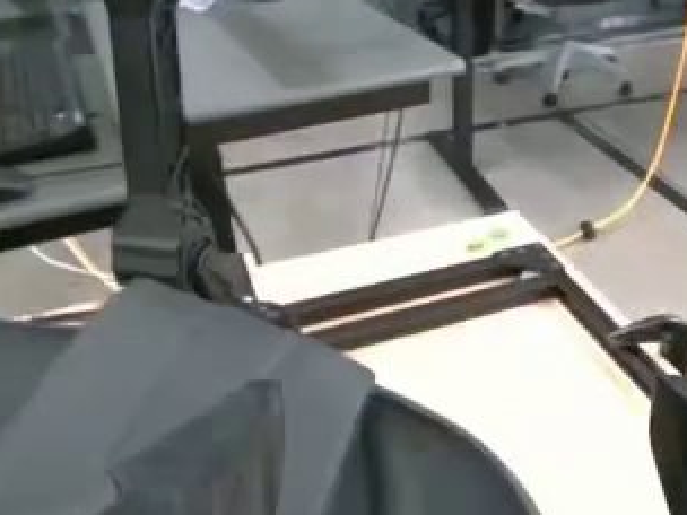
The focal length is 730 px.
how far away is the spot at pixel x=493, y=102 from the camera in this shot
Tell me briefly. It's roughly 11.3ft from the lens.
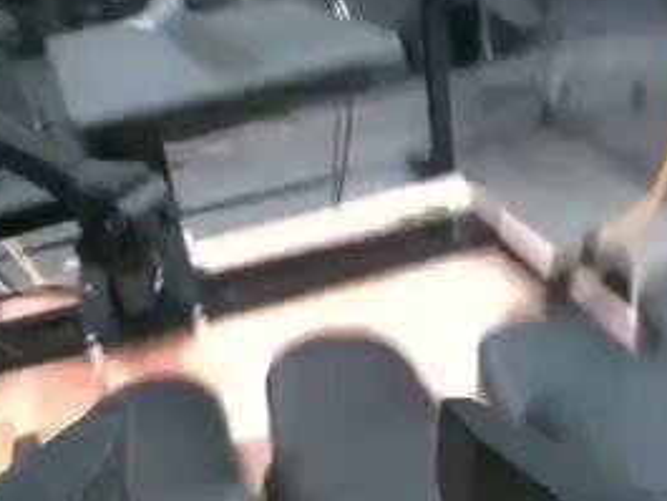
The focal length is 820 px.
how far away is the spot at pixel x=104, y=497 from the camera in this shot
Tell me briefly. It's roughly 0.3ft from the lens.
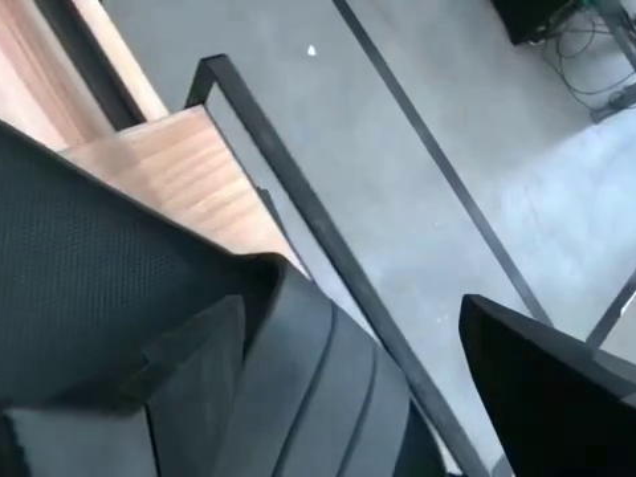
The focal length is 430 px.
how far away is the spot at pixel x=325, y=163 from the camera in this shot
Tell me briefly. It's roughly 5.0ft from the lens.
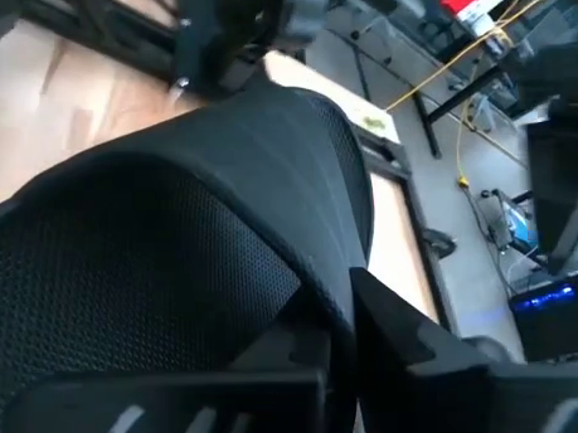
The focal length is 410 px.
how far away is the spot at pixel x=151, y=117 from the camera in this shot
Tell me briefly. It's roughly 1.4ft from the lens.
